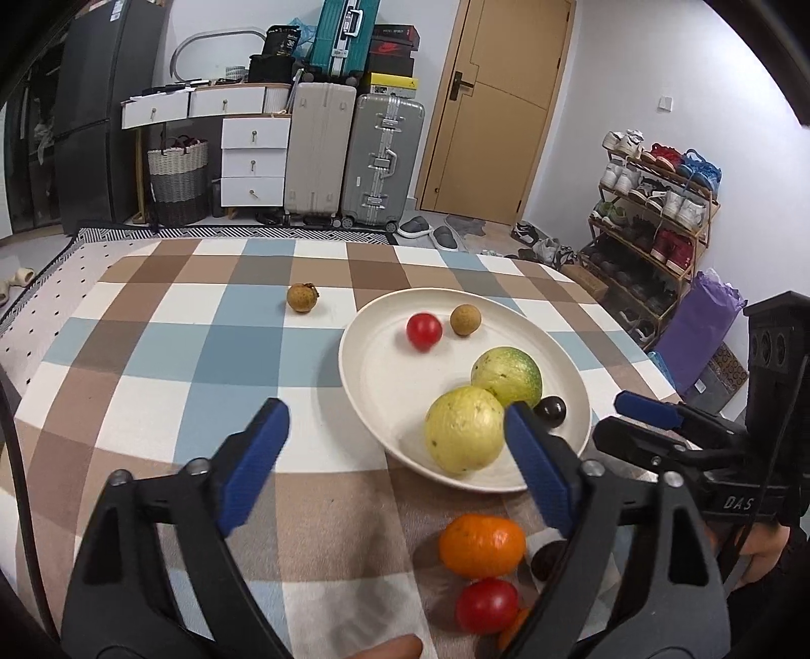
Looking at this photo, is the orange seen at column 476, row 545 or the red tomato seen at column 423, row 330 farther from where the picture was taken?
The red tomato.
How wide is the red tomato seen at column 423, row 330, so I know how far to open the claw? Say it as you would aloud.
Three centimetres.
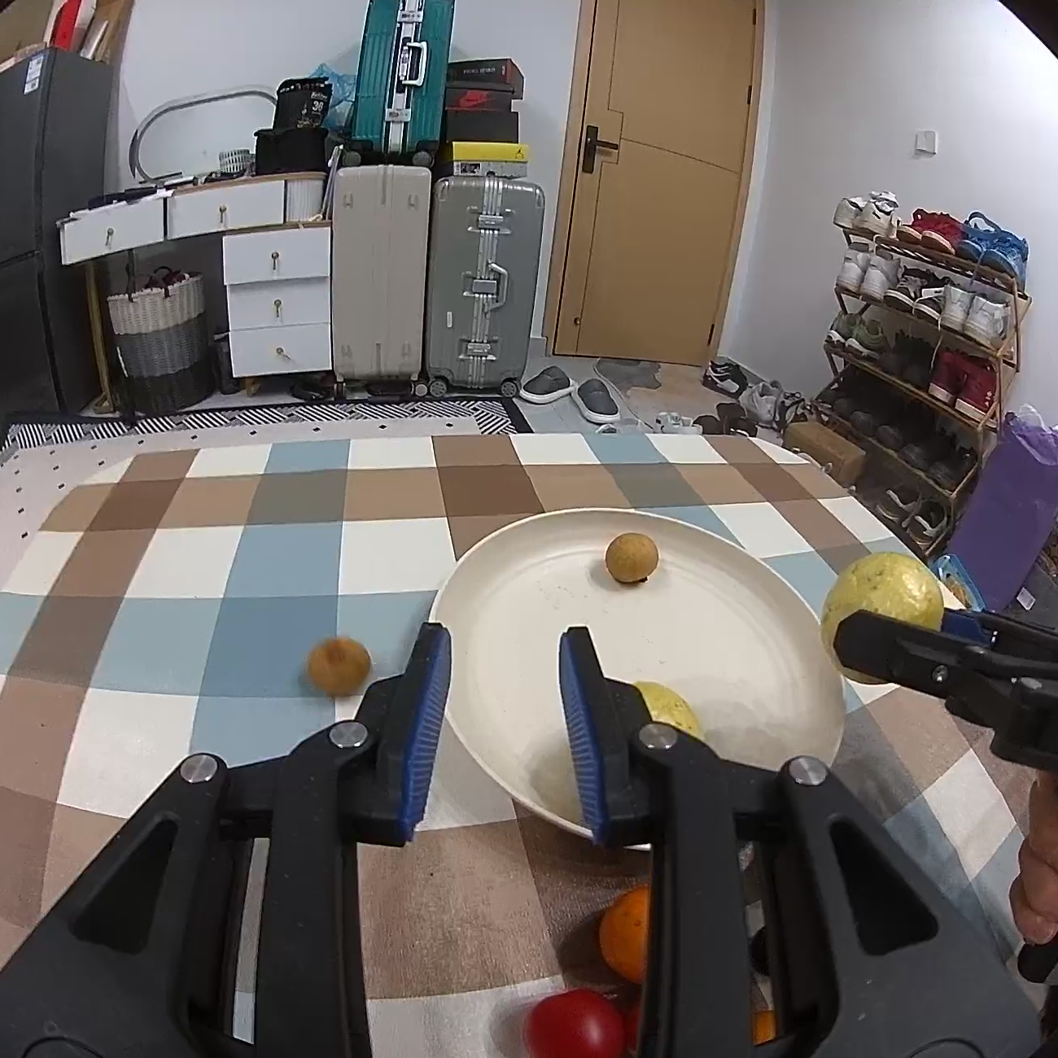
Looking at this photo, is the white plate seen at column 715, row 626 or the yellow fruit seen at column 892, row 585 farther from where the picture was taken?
The white plate.
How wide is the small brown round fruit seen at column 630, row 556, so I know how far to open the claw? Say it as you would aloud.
Three centimetres.
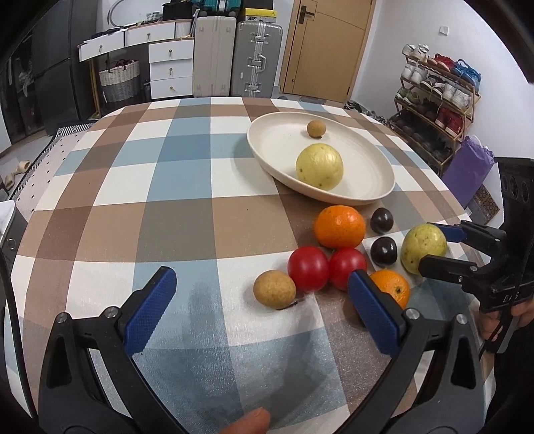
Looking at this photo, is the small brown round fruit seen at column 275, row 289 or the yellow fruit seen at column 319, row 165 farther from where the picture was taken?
The yellow fruit.
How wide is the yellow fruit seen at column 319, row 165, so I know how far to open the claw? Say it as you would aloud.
Five centimetres.
